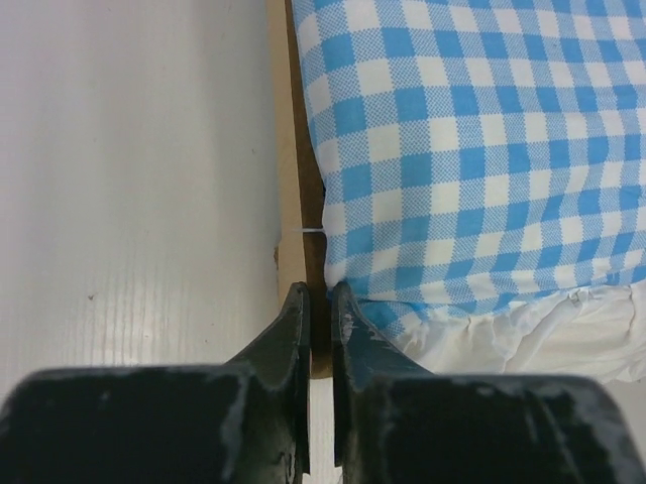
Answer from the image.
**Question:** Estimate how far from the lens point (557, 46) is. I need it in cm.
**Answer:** 17.6

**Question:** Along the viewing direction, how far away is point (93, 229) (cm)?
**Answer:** 22.3

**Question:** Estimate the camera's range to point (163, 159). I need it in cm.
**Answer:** 23.8

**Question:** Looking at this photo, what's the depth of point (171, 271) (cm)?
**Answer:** 23.2

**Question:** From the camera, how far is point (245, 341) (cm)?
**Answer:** 23.8

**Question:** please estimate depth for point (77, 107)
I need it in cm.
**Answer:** 22.9

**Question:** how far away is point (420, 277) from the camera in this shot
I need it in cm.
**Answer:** 15.5

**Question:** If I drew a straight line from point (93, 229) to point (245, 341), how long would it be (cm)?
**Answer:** 10.9

